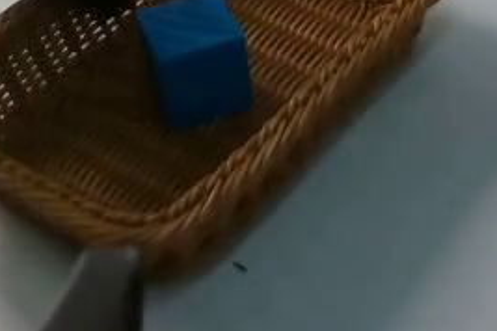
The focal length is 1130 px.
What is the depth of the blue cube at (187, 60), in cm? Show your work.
Real span ≈ 5.3 cm
Endpoints: (153, 70), (247, 45)
Apparent span = √((247 - 153)² + (70 - 45)²) = 97 px
Distance from the camera = focal length × real span / apparent span = 1130 × 5.3 / 97 = 61.7 cm
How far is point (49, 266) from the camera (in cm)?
57.6
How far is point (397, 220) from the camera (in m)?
0.576
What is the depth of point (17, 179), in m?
0.530
